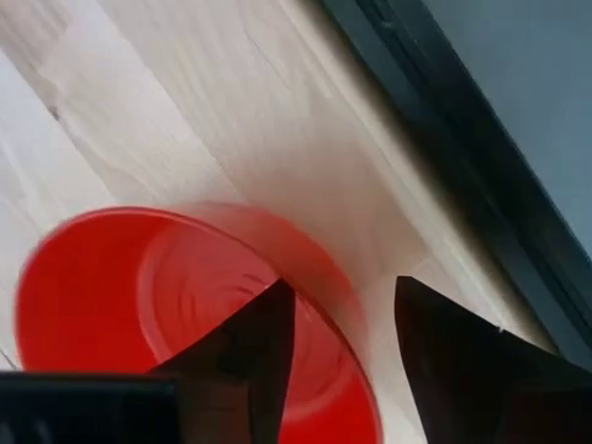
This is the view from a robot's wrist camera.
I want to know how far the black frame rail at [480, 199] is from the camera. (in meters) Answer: 0.117 m
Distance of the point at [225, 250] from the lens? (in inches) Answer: 5.7 in
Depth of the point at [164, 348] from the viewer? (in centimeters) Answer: 16.5 cm
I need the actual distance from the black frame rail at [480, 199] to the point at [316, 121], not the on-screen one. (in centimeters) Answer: 5.5 cm
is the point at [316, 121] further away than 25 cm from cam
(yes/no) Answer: no
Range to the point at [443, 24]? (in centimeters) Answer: 10.4 cm
